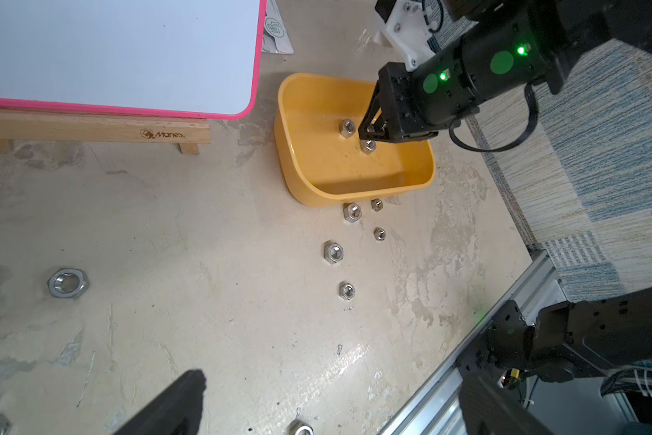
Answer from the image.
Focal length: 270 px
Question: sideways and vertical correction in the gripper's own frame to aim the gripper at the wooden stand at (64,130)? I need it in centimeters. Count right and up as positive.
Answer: (-22.4, 5.7)

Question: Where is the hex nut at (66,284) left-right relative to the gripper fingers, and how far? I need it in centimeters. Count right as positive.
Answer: -23.9

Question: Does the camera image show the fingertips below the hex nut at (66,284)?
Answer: yes

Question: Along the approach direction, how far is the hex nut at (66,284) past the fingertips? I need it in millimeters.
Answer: 131

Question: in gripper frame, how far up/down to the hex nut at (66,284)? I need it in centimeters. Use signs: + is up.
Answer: -5.9

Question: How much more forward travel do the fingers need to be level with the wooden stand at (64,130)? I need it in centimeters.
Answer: 17.0

